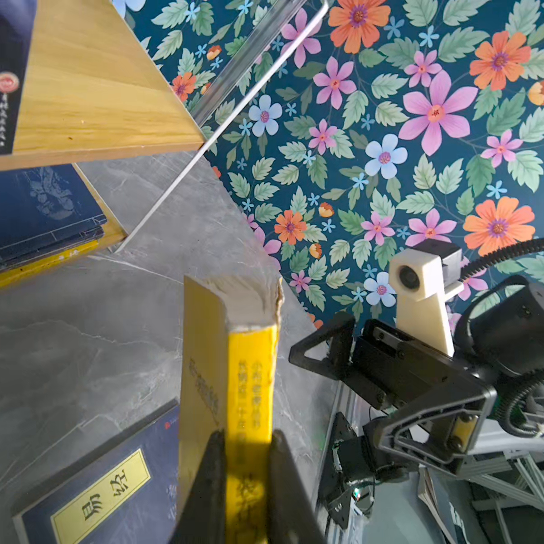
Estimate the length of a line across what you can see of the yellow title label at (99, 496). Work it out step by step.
True span ≈ 3.0 cm
Edges: (91, 486), (112, 512)
Span in the image = √((112 - 91)² + (512 - 486)²) = 33 px
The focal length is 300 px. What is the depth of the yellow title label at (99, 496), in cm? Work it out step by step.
Depth = focal length · true span / span in the image = 300 · 3.0 / 33 = 27.3 cm
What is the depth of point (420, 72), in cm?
61.6
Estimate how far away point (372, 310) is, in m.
0.80
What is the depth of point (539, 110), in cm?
55.9
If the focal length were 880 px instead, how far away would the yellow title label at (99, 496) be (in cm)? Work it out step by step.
Depth = focal length · true span / span in the image = 880 · 3.0 / 33 = 80.0 cm
